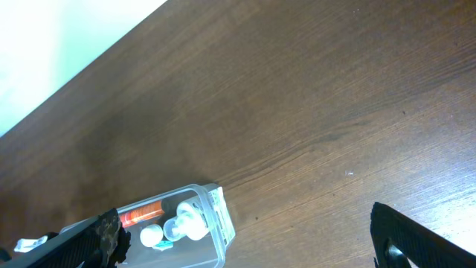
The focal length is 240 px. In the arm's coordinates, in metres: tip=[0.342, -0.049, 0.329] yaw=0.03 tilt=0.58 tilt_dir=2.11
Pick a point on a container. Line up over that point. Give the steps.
Container: pixel (201, 253)
Where the gripper would land: (296, 166)
Offset right in the picture ≈ -0.180 m
Offset up in the picture ≈ -0.175 m
Picture right, in the arm's axes = (cos(yaw), sin(yaw)) = (cos(0.03), sin(0.03)) = (1.000, 0.030)
Picture up, in the arm's axes = (-sin(yaw), cos(yaw)) = (-0.030, 1.000)
Move = offset right * picture right + offset up * picture up = -0.180 * (1.000, 0.030) + (-0.175) * (-0.030, 1.000) = (-0.175, -0.180) m
Target = tip + move = (0.342, -0.049) + (-0.175, -0.180) = (0.167, -0.229) m
Distance to move = sqrt((-0.175)^2 + (-0.180)^2) = 0.251 m
Lined up before the move (within 0.02 m)? 0.251 >= 0.02, so no
